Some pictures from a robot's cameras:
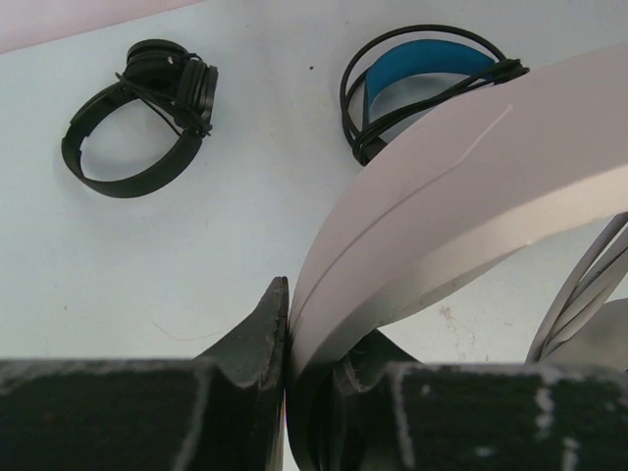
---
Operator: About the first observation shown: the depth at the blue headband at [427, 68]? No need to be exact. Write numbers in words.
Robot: Four hundred thirty-nine millimetres.
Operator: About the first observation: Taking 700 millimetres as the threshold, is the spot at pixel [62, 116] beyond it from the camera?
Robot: No.
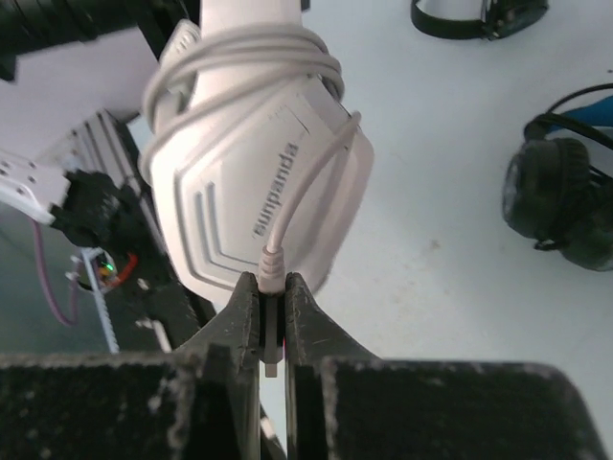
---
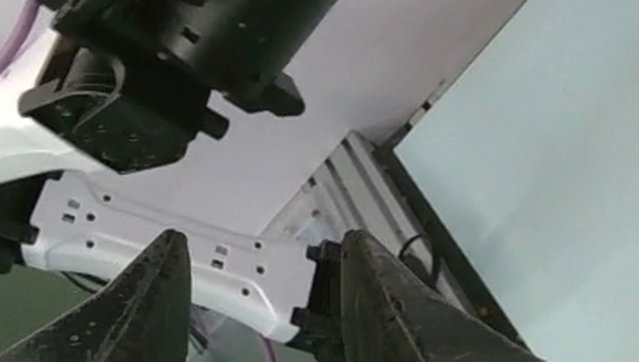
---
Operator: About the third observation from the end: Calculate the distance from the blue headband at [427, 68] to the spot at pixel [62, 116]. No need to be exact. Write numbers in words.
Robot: Four hundred twelve millimetres.
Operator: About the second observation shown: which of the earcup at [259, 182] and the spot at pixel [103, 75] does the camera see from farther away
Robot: The spot at pixel [103, 75].
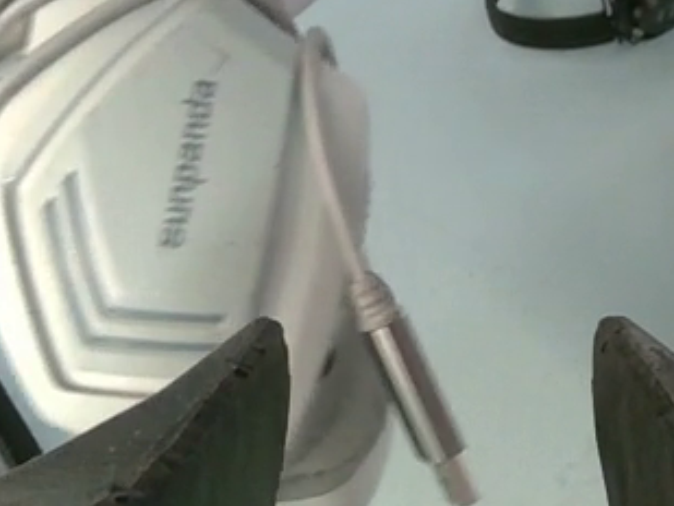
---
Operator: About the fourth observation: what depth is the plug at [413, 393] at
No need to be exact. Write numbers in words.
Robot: Two hundred nine millimetres.
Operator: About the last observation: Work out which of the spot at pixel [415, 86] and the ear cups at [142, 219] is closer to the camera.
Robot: The ear cups at [142, 219].
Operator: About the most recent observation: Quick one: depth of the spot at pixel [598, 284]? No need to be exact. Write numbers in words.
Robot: Five hundred eighty-two millimetres.
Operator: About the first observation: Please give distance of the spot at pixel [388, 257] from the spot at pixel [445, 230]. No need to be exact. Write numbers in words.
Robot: Eleven millimetres.
